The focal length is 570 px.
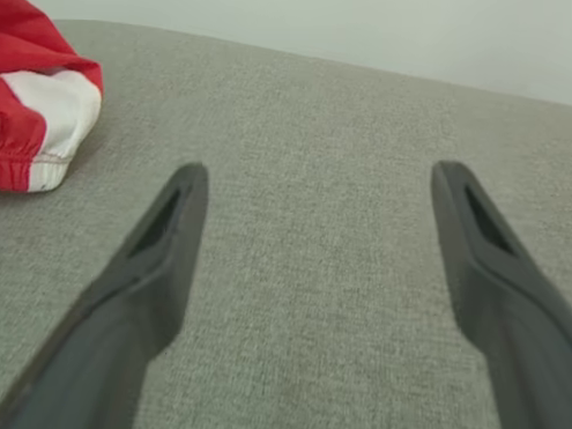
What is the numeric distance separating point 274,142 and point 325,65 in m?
0.14

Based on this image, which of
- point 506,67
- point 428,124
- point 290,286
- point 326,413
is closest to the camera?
point 326,413

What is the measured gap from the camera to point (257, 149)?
11.85 inches

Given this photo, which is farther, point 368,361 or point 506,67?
point 506,67

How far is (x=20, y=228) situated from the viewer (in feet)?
0.80

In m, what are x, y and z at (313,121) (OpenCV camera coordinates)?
(0.016, -0.055, 0.334)

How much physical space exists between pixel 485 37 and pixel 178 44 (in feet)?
1.09

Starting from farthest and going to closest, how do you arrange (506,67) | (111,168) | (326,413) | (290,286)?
(506,67) → (111,168) → (290,286) → (326,413)

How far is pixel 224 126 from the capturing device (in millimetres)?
317

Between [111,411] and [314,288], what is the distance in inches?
6.39

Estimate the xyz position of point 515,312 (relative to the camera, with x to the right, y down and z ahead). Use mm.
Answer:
(29, 12, 72)

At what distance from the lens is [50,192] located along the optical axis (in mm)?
261

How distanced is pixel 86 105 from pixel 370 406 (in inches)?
6.89

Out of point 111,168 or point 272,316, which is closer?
point 272,316

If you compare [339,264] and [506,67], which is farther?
[506,67]

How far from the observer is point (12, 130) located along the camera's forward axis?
0.772 ft

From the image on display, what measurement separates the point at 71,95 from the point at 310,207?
0.12 m

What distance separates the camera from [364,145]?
318 millimetres

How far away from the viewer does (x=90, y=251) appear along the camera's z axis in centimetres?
23.6

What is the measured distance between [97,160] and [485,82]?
1.503 ft

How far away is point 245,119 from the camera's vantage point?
12.85 inches

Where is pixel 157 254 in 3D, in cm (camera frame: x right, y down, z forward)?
(-1.9, 0.6, 8.8)

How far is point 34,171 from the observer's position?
0.809 feet
